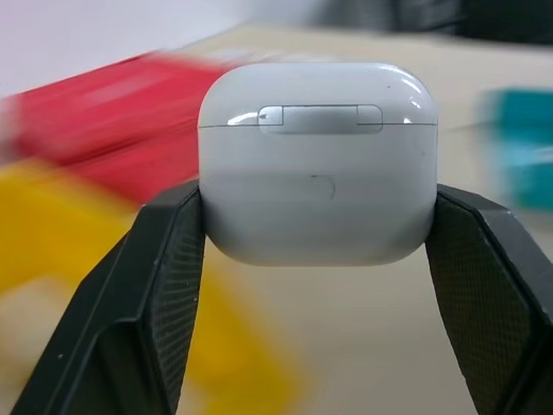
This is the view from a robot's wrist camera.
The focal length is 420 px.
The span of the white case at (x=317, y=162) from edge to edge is 50 millimetres.
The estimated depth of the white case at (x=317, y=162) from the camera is 82 millimetres.
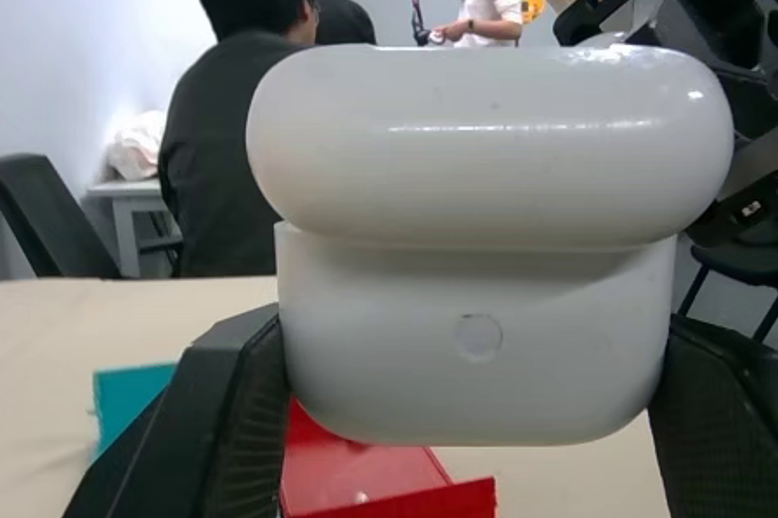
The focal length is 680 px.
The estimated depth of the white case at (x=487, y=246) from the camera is 79 millimetres.
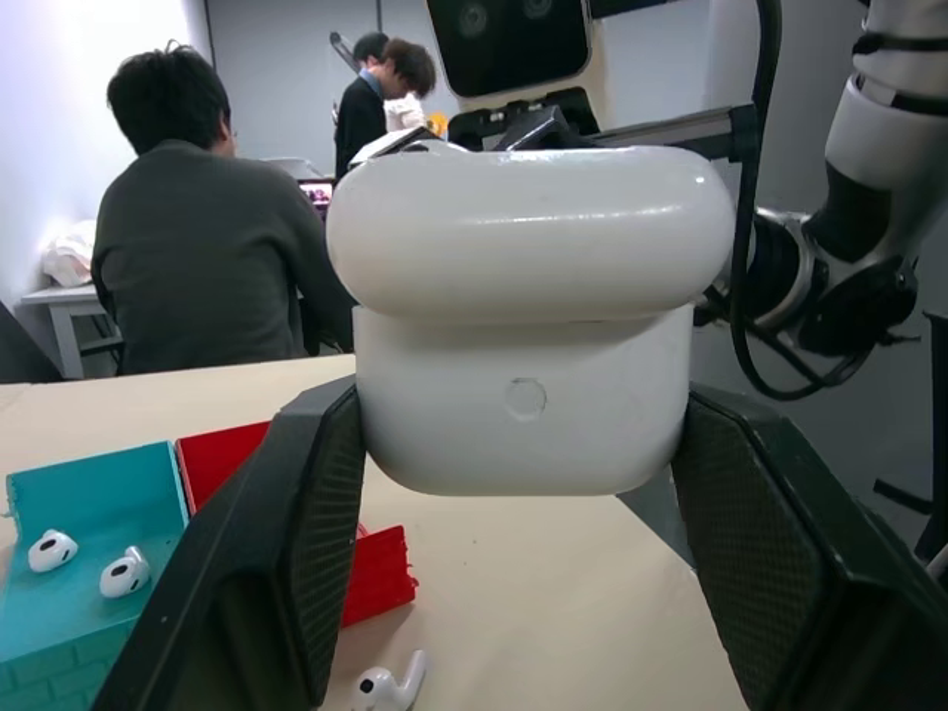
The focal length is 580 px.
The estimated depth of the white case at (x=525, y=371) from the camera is 83 millimetres.
